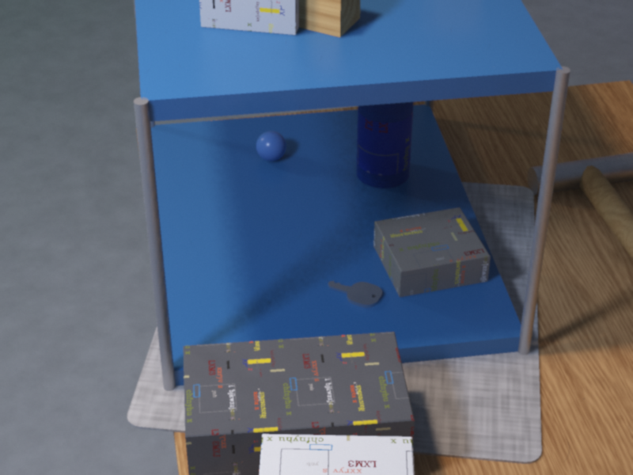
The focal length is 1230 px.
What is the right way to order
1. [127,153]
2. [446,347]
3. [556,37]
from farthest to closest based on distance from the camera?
1. [556,37]
2. [127,153]
3. [446,347]

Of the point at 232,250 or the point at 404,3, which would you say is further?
the point at 232,250

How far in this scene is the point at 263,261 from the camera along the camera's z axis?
3.521 feet

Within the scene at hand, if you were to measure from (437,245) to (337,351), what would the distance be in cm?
17.5

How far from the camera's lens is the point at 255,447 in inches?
33.79

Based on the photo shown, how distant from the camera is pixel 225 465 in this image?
34.10 inches

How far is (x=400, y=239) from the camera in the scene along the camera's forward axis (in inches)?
41.38

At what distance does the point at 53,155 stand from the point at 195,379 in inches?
76.60

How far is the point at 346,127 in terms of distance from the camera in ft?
4.089

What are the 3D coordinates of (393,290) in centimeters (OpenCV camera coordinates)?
(6.5, 4.5, 104.2)

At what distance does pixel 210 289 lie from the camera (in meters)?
1.043

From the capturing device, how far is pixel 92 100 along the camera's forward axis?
2936 mm

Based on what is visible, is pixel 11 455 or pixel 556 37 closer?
pixel 11 455

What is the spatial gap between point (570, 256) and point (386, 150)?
19.4 centimetres

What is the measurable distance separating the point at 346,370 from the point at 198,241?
254 millimetres

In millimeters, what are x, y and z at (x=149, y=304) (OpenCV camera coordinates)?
(-318, 127, 2344)

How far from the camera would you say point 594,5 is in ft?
10.926
